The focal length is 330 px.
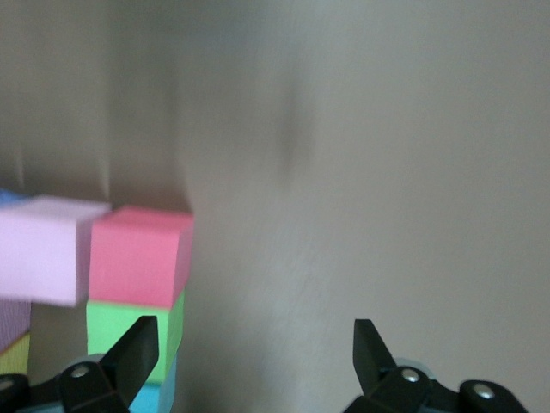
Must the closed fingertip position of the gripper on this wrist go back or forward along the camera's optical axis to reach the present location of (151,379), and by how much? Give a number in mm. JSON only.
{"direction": "forward", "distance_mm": 90}

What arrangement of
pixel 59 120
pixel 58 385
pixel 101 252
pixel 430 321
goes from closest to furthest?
pixel 58 385, pixel 101 252, pixel 59 120, pixel 430 321

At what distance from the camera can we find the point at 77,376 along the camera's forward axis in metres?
0.102

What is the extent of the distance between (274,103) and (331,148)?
61 mm

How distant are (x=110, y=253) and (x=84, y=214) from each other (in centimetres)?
4.2

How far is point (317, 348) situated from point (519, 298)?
0.203 m

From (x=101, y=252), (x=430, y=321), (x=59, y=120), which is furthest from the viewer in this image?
(x=430, y=321)

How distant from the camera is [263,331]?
0.316 meters

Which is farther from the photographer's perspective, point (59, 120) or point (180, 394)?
point (180, 394)

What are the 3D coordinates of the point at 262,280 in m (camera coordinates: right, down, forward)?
(-0.014, 0.065, 0.306)

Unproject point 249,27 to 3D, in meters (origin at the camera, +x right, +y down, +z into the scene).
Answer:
(-0.022, -0.145, 0.262)

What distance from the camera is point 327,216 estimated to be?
0.974ft

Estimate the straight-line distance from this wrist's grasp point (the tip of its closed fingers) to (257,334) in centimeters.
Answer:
16.2

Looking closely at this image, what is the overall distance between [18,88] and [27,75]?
0.043ft

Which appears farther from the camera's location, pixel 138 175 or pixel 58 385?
pixel 138 175

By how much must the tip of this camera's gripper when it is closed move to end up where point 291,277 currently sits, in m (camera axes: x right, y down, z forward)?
(0.023, -0.001, 0.142)

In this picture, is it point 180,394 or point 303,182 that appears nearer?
point 303,182

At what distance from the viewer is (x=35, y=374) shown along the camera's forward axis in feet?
1.023

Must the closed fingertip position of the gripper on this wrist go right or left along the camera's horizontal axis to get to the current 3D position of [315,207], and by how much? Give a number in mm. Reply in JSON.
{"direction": "right", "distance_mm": 44}

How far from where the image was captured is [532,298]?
32.3cm

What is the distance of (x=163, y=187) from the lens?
0.285 m

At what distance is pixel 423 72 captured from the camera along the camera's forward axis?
0.908 ft

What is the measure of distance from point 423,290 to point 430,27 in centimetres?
23.0

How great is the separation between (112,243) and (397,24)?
278 millimetres

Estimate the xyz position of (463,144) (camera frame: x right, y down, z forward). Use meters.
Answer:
(0.163, -0.057, 0.291)

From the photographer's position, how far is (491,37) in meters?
0.274

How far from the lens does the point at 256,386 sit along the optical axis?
0.327 m
